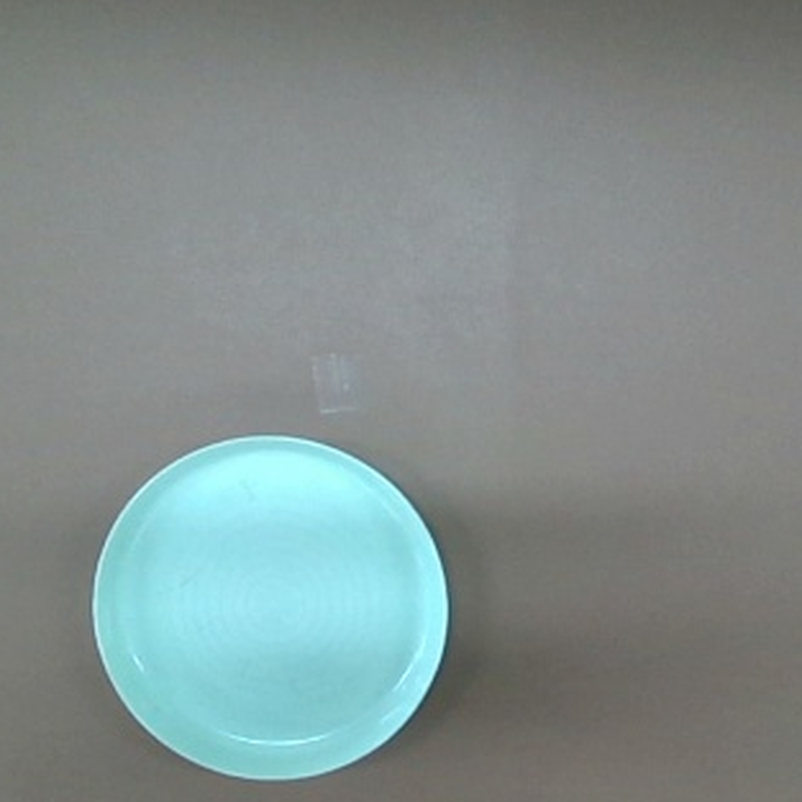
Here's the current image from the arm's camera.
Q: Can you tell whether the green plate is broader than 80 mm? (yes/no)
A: yes
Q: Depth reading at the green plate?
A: approx. 532 mm
